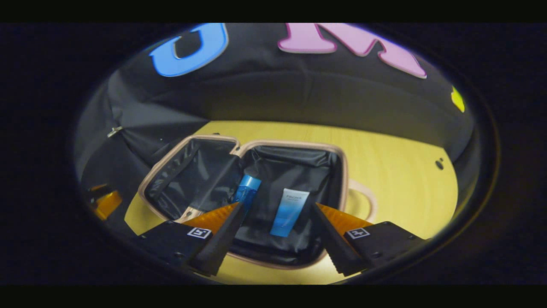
Report the depth value at the surface at (247, 205). Use mm.
=> 252 millimeters
Now find how far the surface at (190, 223) is from the surface at (247, 205). Use mm.
=> 176 millimeters
distance from camera to the surface at (190, 223) (mm)?
=> 81 millimeters
How far does the camera sit from the surface at (223, 232) (mm)?
=> 80 millimeters
What's the depth to the surface at (240, 208) (mm)?
=> 137 millimeters
Given the surface at (249, 247) and the surface at (219, 110), return the one farther from the camera.
=> the surface at (219, 110)
Let me know the depth of the surface at (209, 136). Use mm.
=> 332 millimeters
